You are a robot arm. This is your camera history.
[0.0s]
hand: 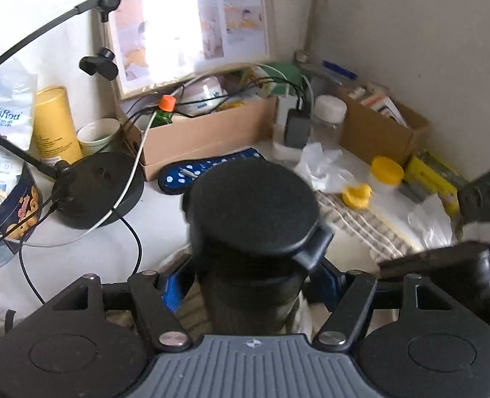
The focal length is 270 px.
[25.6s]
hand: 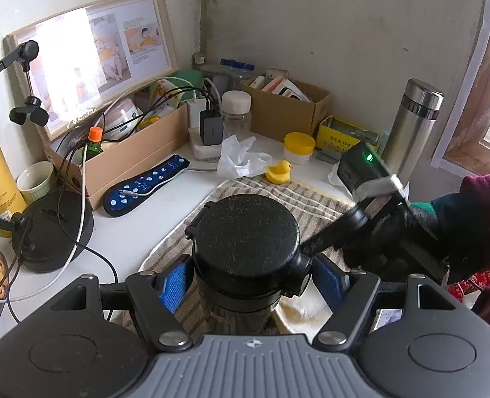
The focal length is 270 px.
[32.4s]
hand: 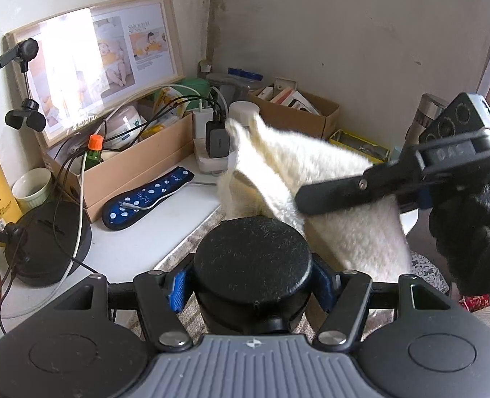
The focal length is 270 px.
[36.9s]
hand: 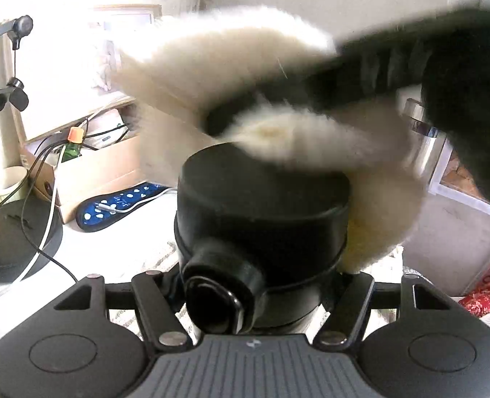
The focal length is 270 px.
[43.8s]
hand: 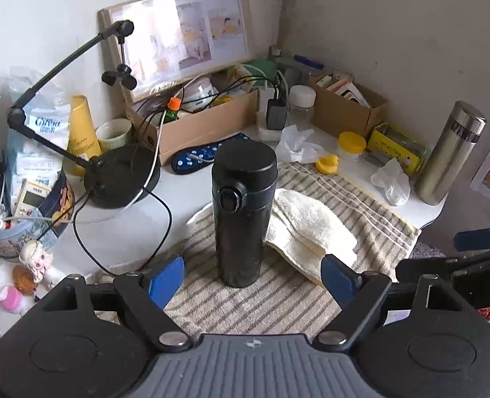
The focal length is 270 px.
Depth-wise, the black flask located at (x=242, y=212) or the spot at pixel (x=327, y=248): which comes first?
The black flask located at (x=242, y=212)
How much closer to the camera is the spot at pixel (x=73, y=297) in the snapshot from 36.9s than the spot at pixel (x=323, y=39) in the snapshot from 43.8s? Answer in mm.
586 millimeters
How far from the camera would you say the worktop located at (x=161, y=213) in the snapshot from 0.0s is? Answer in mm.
Roughly 388 millimeters
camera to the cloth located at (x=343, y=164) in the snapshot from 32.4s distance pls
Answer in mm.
Roughly 162 millimeters
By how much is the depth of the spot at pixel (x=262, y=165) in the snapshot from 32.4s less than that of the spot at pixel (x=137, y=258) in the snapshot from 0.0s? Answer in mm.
160 millimeters
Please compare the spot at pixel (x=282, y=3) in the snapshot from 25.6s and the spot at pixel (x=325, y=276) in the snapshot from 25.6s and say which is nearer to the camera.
The spot at pixel (x=325, y=276) in the snapshot from 25.6s
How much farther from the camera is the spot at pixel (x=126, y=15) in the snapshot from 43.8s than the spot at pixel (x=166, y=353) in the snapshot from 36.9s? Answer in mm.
377 millimeters
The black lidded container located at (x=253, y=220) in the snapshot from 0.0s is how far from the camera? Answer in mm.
Roughly 96 millimeters
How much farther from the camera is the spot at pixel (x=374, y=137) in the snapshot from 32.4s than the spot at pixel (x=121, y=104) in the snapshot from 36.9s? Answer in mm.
100 millimeters
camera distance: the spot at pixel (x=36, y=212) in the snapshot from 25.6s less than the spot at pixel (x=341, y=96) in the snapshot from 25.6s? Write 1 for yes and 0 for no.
1
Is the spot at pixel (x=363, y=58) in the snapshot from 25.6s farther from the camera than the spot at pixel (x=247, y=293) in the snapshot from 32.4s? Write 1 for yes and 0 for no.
1
